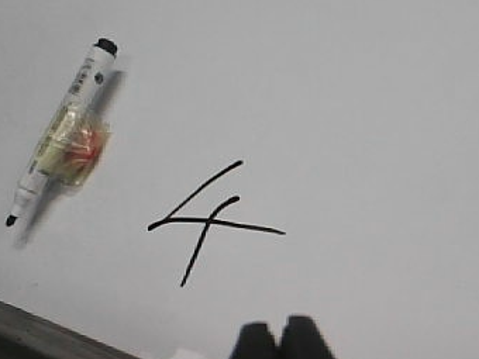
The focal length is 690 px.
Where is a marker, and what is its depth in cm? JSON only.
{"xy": [100, 58], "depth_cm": 43.4}
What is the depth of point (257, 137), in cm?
38.7
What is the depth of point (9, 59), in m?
0.517
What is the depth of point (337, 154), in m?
0.360
